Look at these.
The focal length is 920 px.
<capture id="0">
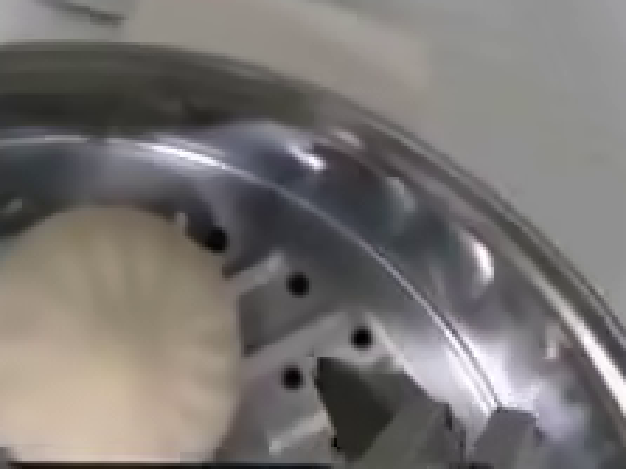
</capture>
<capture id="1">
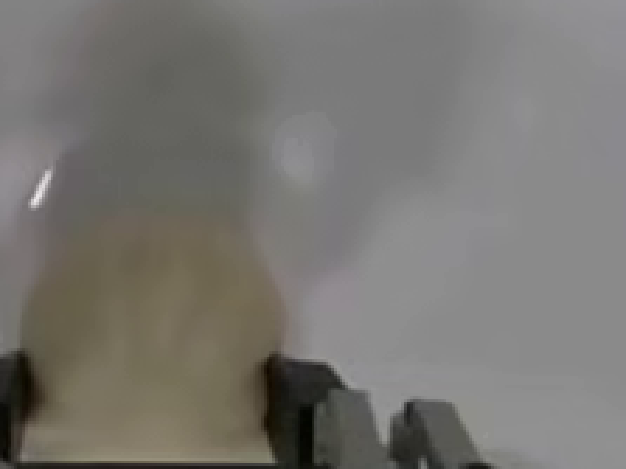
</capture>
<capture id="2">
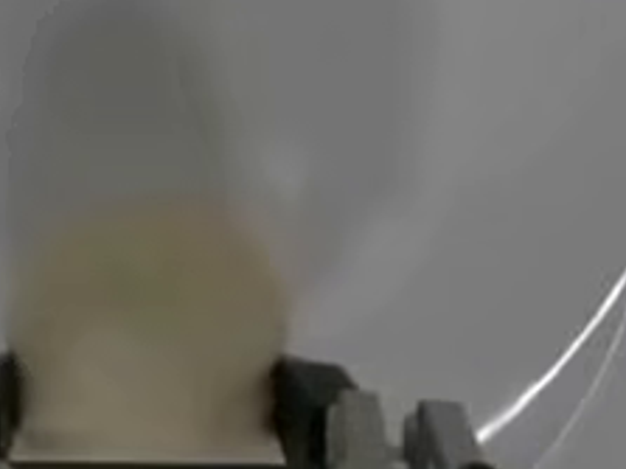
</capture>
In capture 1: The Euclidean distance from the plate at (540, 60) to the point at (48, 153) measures 13.6 cm.
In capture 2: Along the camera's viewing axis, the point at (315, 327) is 26.1 cm out.
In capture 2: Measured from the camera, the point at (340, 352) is 26.4 cm away.
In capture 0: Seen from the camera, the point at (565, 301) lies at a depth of 23.0 cm.
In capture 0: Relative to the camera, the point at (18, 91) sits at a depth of 22.5 cm.
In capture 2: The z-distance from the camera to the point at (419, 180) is 26.5 cm.
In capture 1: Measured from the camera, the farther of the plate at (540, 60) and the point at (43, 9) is the plate at (540, 60).
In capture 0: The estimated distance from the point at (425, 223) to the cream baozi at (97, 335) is 8.7 cm.
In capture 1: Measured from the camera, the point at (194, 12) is 23.6 cm away.
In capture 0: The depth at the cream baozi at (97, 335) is 22.5 cm.
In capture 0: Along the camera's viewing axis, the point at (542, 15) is 49.4 cm out.
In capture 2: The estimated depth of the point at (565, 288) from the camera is 28.3 cm.
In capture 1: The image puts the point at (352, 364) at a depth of 26.6 cm.
